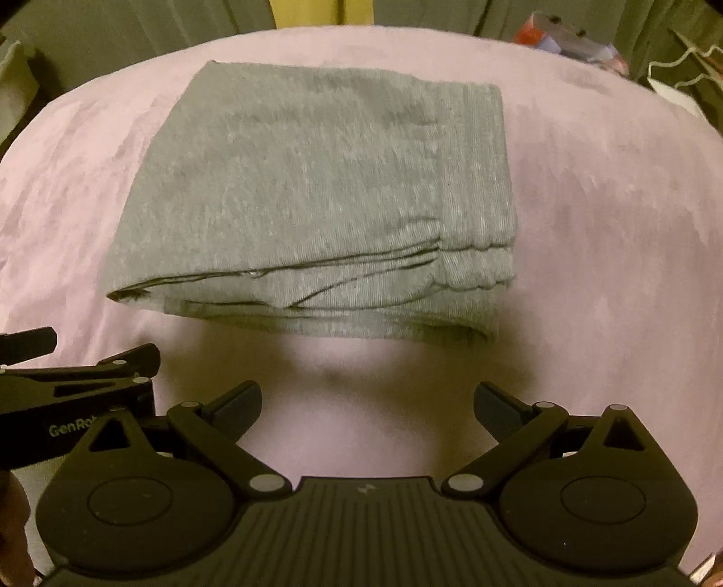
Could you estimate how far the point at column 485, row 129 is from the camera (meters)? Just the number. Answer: 0.192
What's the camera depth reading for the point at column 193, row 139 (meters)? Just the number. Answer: 0.230
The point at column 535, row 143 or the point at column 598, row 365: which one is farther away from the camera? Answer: point at column 535, row 143
